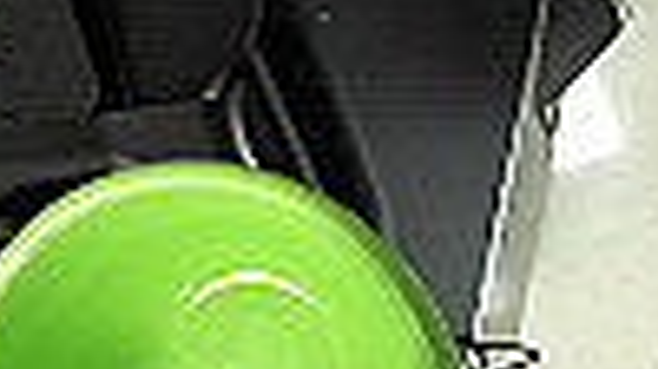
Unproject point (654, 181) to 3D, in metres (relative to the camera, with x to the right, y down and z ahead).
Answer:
(0.365, -0.004, 0.651)

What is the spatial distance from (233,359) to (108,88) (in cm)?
44.7

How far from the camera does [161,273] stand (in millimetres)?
188

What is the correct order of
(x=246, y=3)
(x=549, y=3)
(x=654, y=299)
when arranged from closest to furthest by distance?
(x=549, y=3)
(x=246, y=3)
(x=654, y=299)

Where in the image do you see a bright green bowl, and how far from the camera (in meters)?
(200,339), 0.193 meters

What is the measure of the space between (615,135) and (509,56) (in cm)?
33.5

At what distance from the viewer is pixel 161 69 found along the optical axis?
57.6 centimetres

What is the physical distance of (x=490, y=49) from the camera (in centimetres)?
39.5

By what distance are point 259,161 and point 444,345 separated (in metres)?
0.276

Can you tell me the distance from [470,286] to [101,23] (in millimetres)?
431

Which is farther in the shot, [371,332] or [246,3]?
[246,3]

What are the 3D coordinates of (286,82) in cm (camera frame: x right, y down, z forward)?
(-3.2, -7.7, 44.6)

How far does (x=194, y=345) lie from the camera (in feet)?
0.633

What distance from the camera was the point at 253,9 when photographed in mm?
454

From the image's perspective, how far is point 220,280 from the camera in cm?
19.2

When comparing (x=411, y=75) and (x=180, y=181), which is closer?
(x=180, y=181)

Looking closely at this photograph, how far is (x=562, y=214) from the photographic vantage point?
69.7 centimetres

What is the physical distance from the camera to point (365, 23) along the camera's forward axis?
1.414ft
